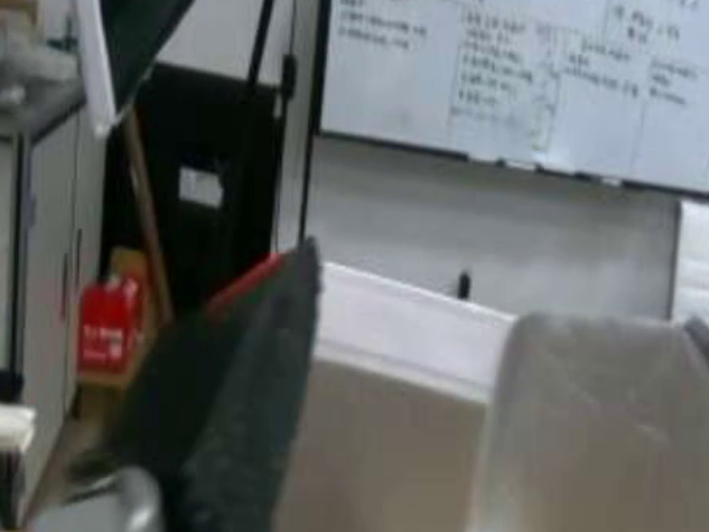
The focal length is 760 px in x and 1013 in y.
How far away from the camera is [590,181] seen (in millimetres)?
2570

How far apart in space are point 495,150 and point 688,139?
727mm

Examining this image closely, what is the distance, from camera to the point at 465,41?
94.21 inches

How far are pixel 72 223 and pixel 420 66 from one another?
3.529 ft

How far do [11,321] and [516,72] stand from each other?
1.558 meters

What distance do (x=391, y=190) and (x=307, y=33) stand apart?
0.513 m

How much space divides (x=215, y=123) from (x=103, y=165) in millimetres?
373

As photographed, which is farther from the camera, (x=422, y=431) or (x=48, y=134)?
(x=48, y=134)

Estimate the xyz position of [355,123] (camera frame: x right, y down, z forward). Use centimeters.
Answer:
(1.2, -33.8, 241.8)

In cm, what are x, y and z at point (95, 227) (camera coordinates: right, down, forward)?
(-81.4, -9.1, 254.5)

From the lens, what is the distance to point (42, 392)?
2017 mm

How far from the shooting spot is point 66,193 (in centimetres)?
206.6

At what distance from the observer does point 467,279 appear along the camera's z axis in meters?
2.786

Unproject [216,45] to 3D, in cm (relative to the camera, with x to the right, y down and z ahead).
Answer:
(-43.4, -53.5, 252.7)

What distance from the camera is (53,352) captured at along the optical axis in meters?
2.097

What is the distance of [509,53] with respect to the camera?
2419 millimetres

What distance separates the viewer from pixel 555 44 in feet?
7.972

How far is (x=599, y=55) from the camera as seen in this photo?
8.056 ft

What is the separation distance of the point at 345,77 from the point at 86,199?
821 mm
